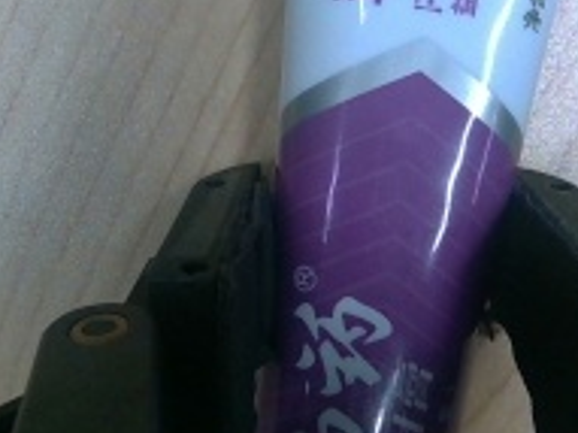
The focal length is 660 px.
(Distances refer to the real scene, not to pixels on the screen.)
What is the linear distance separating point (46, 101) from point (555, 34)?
3.16 inches

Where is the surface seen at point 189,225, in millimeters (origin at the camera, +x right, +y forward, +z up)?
(-12, 78, -1)

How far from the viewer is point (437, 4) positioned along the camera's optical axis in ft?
0.270

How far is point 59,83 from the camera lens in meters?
0.105

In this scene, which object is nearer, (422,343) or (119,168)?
(422,343)

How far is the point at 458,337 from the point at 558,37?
52 millimetres

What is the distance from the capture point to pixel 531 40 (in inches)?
3.29

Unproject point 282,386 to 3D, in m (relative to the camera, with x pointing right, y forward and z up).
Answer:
(-0.001, 0.079, -0.020)

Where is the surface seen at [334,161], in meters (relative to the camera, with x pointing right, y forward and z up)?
(0.006, 0.080, 0.007)

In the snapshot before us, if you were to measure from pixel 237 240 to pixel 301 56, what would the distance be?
2.8cm

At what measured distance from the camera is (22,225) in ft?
0.359

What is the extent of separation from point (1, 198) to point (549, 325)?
3.36 inches

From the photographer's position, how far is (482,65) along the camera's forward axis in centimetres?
8.2

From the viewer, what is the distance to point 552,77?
100 mm

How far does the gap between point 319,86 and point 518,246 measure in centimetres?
3.2

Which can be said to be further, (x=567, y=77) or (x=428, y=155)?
(x=567, y=77)

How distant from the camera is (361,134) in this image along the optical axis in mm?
83

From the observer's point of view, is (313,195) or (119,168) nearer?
(313,195)

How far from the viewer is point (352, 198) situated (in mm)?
78

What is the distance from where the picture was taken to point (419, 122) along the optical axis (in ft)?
0.272
